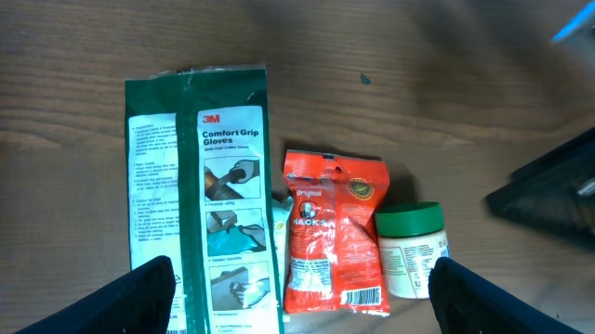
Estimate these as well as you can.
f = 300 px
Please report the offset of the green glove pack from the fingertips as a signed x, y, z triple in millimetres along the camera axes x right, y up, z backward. -94, 81, -184
